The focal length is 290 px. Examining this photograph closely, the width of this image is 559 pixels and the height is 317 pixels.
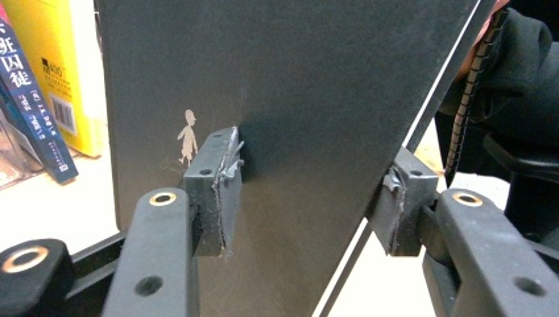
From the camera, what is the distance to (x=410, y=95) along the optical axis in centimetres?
7.4

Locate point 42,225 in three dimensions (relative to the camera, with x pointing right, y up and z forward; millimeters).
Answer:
(-166, -46, 199)

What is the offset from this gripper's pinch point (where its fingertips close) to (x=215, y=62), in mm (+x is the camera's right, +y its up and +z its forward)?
(-30, 34, 6)

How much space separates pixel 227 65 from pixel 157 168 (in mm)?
73

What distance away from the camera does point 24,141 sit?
0.212 meters

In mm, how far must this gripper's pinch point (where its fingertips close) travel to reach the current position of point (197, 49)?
56

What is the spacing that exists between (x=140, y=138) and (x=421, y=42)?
0.138 m

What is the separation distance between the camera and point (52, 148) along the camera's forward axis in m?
0.207

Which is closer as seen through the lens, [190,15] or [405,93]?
[405,93]

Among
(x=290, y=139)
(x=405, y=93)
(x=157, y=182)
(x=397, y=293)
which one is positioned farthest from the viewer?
(x=397, y=293)

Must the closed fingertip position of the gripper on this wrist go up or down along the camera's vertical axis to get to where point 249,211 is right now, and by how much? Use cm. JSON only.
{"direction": "down", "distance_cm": 2.6}

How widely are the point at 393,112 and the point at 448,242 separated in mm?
35

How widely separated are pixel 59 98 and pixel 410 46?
0.897ft

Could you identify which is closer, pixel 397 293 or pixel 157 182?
pixel 157 182

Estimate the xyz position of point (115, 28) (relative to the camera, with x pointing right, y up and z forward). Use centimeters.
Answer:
(-8.0, 6.4, 13.9)

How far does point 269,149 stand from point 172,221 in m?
0.045

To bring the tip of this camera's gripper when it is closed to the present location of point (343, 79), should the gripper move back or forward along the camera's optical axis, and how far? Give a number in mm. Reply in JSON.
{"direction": "back", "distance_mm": 25}

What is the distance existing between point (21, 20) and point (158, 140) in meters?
0.192

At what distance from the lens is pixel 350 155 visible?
8.6cm

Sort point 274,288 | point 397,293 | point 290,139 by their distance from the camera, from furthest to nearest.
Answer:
point 397,293 > point 274,288 > point 290,139

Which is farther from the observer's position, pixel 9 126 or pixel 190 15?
pixel 9 126

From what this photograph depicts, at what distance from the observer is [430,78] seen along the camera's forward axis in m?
0.072

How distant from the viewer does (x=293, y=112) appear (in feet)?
0.304

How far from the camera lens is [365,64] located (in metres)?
0.078

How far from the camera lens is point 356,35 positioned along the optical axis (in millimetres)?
77

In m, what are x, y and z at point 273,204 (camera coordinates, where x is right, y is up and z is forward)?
(-0.002, -0.016, 0.105)

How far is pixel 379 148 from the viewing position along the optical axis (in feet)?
0.267
